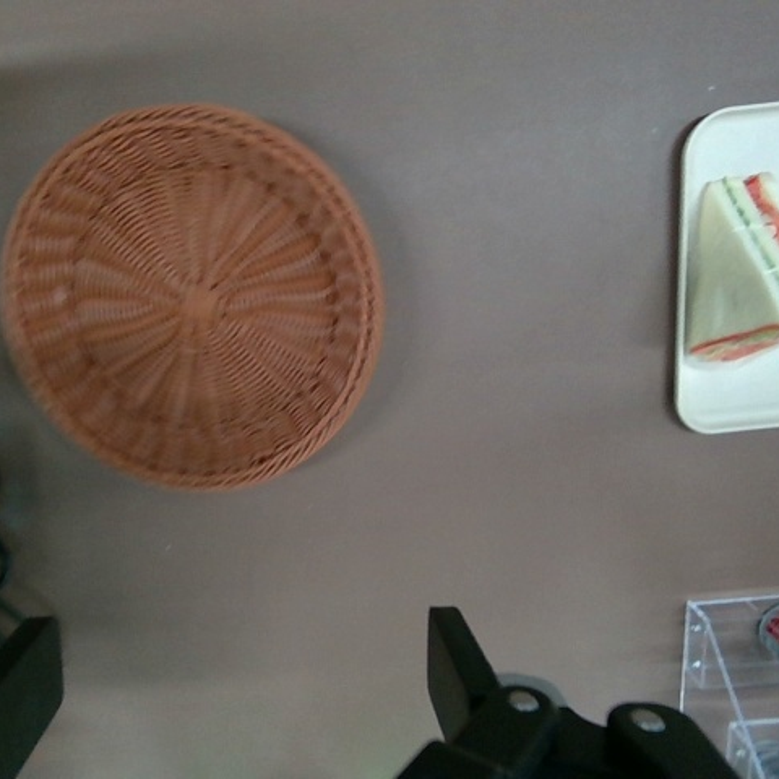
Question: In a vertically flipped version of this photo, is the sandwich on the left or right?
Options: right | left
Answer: right

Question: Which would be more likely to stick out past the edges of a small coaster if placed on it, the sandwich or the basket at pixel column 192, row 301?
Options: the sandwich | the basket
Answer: the basket

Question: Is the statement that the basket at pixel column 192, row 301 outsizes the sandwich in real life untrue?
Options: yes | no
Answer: no

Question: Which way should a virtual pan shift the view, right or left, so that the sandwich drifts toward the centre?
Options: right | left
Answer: right

